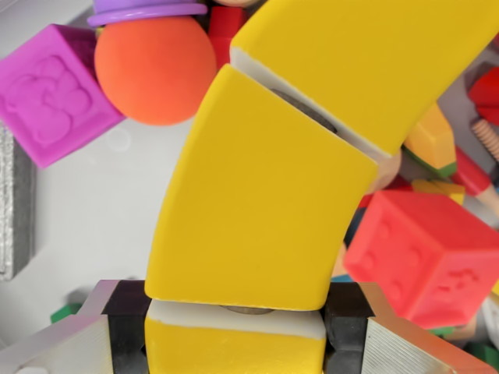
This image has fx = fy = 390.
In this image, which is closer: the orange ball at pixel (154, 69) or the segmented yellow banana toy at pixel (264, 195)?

The segmented yellow banana toy is closer to the camera.

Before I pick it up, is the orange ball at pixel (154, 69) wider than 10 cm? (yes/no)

No.

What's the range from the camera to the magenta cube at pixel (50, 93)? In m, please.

About 0.205 m from the camera.

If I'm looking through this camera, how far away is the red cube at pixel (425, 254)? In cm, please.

Depth: 19.1 cm.

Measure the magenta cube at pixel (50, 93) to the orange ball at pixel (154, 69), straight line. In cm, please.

That's roughly 6.5 cm.

